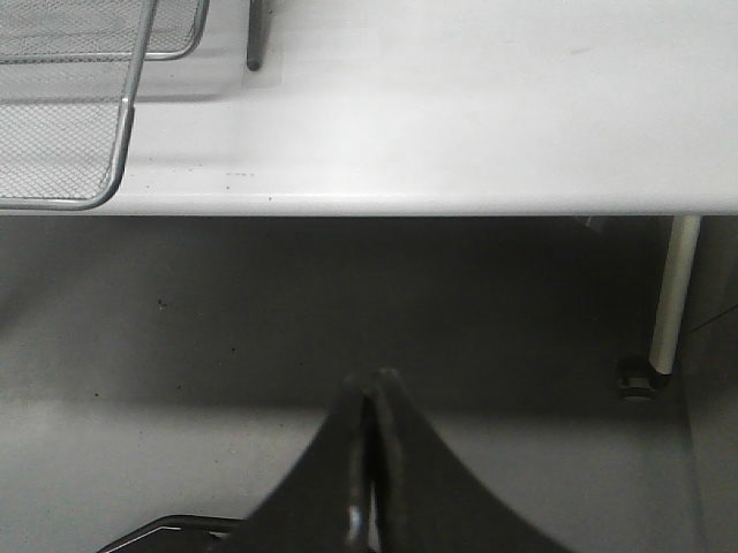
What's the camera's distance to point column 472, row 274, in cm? ~108.5 cm
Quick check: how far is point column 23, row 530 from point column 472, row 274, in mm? ~953 mm
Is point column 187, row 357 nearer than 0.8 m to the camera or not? no
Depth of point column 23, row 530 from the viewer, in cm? ~104.5 cm
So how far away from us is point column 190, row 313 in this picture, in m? ~1.160 m
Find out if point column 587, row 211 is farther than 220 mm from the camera yes
